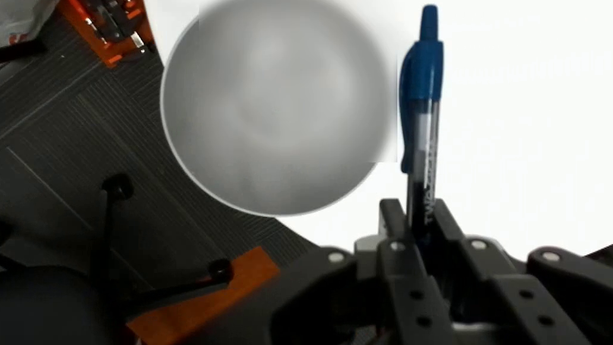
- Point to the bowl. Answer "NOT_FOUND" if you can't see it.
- (274, 101)
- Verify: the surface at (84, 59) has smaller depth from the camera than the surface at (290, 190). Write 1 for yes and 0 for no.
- 0
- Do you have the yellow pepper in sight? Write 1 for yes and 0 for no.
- 0
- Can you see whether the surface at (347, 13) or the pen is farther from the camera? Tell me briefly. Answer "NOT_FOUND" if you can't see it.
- the surface at (347, 13)
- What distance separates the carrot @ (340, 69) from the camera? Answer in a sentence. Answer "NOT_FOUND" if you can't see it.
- NOT_FOUND
